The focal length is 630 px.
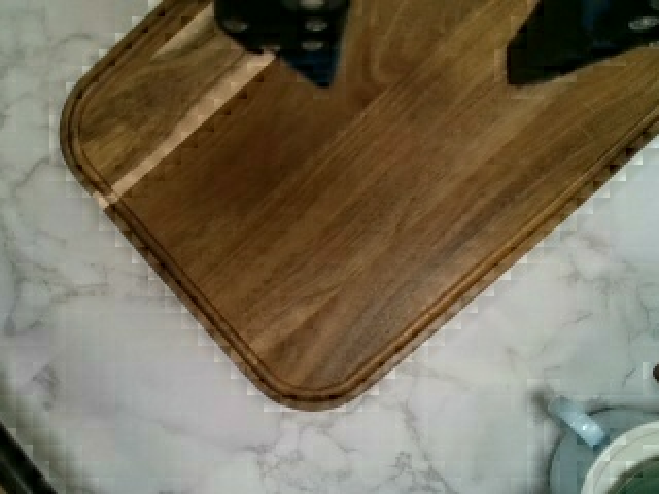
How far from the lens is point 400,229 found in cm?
44.9

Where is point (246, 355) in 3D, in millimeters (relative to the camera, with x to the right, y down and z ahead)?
(-59, 77, 449)

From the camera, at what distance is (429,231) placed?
1.472ft

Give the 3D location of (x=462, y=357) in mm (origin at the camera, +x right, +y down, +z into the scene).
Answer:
(94, 78, 456)

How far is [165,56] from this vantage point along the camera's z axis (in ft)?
1.536

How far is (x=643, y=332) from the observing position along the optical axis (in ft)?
1.490

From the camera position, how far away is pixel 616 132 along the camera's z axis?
17.88 inches

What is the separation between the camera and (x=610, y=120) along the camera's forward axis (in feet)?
1.490

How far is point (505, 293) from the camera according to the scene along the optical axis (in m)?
0.457

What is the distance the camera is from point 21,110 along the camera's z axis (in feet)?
1.572

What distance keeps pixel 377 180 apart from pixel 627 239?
0.179 m

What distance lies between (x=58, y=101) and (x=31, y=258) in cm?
12.1

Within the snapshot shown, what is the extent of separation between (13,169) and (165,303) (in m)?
0.158

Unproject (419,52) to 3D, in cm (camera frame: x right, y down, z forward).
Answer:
(6.4, -13.9, 45.8)

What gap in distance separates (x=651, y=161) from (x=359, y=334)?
0.781ft

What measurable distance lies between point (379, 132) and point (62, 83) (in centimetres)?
24.6

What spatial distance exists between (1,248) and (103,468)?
0.183 meters

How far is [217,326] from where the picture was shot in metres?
0.453
